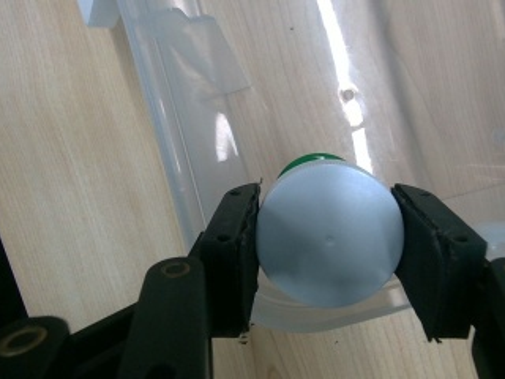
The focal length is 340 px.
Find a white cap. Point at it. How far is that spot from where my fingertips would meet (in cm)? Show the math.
Where the fingertips would meet: at (323, 209), depth ≈ 11.2 cm
White cap: at (330, 225), depth ≈ 8.4 cm
Forward = object depth - fingertip depth = 8.4 - 11.2 = -2.8 cm
Right of the fingertips ≈ 0.0 cm
Down from the fingertips ≈ 0.2 cm
Straight-line distance = sqrt(forward^2 + right^2 + down^2) = sqrt((-2.8)^2 + 0.0^2 + 0.2^2) = 2.8 cm
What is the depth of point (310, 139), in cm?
19.8
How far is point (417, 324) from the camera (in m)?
0.206
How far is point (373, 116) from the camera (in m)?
0.197
